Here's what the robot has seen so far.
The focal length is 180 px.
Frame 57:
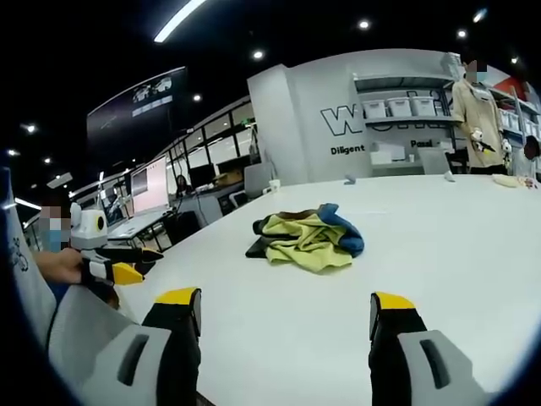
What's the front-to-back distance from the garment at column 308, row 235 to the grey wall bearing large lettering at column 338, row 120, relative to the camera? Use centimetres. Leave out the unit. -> 201.3
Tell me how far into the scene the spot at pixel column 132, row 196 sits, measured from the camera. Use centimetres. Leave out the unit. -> 73.1
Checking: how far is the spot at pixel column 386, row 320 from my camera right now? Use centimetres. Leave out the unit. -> 6.3
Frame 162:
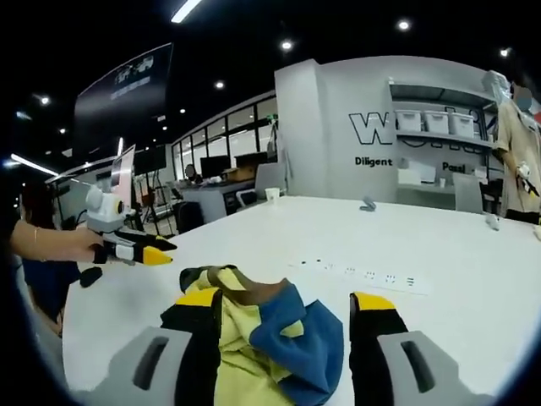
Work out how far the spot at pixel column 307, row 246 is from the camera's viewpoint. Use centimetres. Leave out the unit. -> 45.3
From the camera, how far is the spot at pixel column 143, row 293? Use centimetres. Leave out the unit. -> 27.4
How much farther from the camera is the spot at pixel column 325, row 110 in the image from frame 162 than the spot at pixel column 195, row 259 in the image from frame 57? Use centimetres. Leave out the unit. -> 175.1
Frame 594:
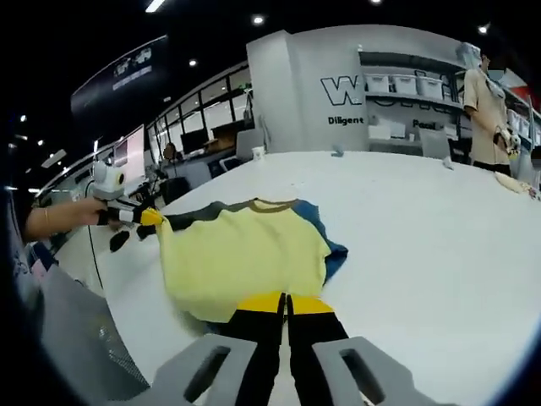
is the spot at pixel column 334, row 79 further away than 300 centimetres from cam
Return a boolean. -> false
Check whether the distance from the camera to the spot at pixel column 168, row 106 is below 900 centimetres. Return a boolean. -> true
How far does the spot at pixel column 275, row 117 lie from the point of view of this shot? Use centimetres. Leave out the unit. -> 243.9
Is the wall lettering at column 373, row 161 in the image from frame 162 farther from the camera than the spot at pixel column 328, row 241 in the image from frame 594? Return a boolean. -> true
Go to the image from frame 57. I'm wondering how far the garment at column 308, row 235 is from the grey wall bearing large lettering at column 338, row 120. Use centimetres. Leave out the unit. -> 262.5
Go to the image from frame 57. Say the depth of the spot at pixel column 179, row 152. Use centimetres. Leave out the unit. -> 493.9
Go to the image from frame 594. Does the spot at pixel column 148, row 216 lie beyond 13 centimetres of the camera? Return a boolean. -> true
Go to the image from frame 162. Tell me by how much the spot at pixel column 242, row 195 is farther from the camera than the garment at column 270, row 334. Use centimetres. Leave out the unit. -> 214.2
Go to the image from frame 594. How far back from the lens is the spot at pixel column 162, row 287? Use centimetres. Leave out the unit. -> 25.2
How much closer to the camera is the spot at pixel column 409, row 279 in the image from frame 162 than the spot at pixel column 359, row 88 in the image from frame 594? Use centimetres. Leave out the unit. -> 165.6
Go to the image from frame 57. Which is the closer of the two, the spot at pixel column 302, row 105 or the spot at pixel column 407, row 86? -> spot at pixel column 407, row 86
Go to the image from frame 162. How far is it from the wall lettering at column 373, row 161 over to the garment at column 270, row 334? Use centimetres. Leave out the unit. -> 253.0
